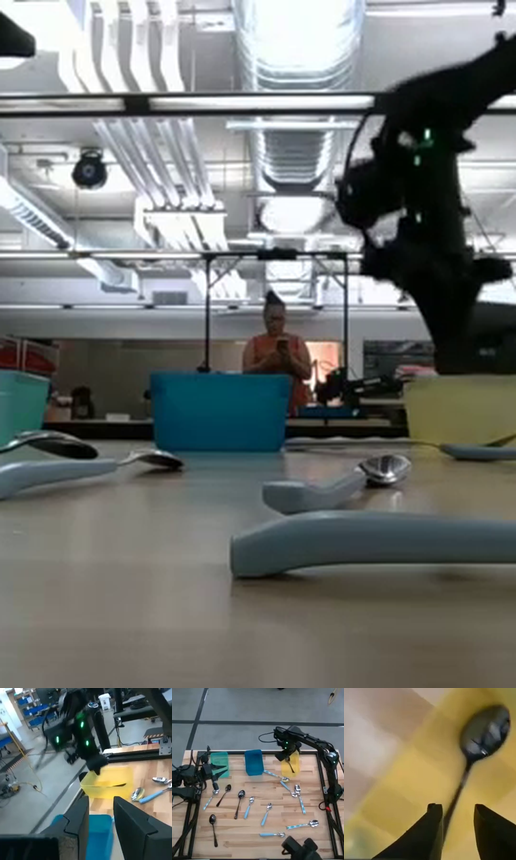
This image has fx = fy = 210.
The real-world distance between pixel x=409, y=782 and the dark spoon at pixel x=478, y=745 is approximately 74 mm.
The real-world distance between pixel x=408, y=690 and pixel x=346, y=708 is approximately 54 mm.
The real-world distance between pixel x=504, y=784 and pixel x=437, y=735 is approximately 84 mm.
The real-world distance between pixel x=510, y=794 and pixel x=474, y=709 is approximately 94 mm.
